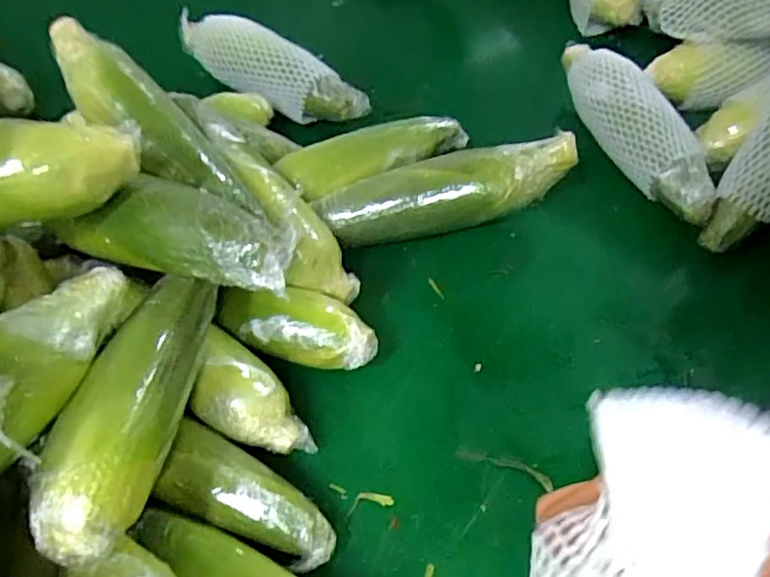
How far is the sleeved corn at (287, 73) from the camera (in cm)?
69.3
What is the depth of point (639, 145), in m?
0.591
